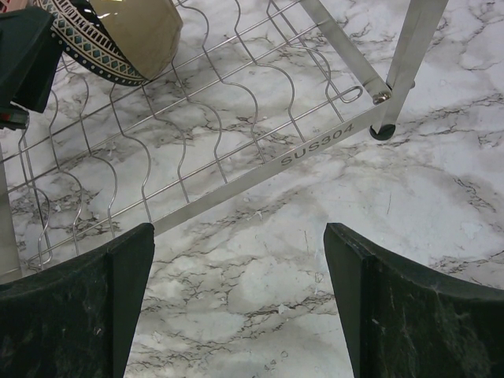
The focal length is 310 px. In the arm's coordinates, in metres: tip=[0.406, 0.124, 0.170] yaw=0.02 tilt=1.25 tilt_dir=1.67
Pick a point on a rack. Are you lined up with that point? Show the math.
Rack: at (158, 153)
Where the gripper would land if lowered straight down: (280, 265)
Gap right in the picture ≈ -0.132 m
Gap up in the picture ≈ 0.129 m
Picture right, in the arm's axes = (cos(yaw), sin(yaw)) = (cos(0.02), sin(0.02)) = (1.000, 0.020)
Picture up, in the arm's axes = (-sin(yaw), cos(yaw)) = (-0.020, 1.000)
Move = gap right × picture right + gap up × picture up = -0.132 × (1.000, 0.020) + 0.129 × (-0.020, 1.000) = (-0.135, 0.126) m
Goal = tip + move = (0.406, 0.124) + (-0.135, 0.126) = (0.271, 0.250) m
Distance to move = √((-0.135)² + 0.126²) = 0.185 m
Lined up (within 0.02 m)? 0.185 ≥ 0.02, so no
